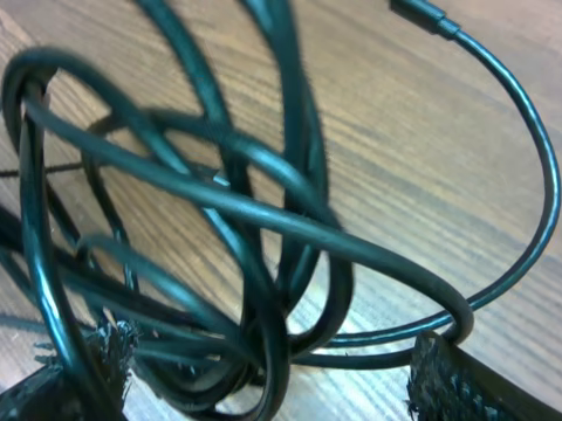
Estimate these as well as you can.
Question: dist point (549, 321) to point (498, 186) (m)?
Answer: 0.095 metres

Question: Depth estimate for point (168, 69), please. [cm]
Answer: 32.2 centimetres

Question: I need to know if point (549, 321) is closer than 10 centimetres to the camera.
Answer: Nope

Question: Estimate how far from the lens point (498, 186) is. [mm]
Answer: 275 millimetres

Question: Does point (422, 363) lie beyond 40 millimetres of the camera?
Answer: Yep

